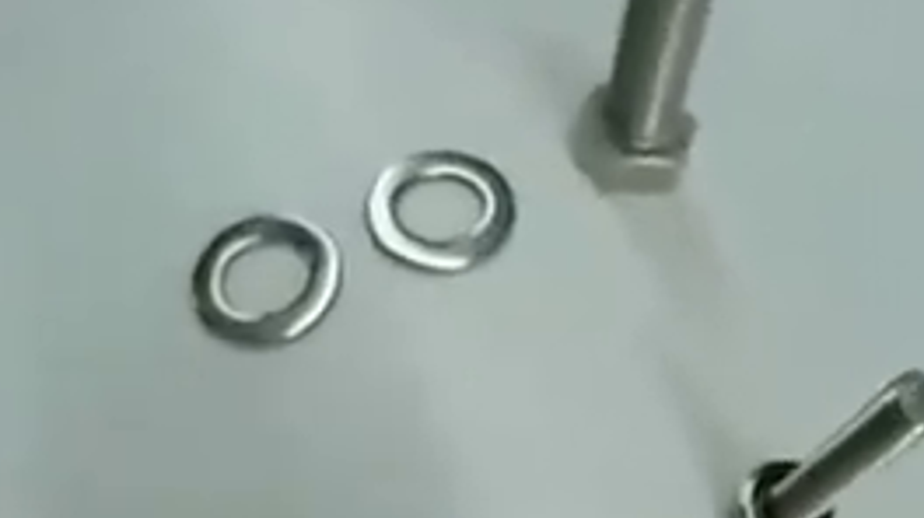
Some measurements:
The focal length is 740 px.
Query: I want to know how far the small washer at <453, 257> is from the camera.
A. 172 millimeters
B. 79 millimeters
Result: A
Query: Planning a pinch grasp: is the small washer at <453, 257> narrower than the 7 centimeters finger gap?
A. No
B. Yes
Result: B
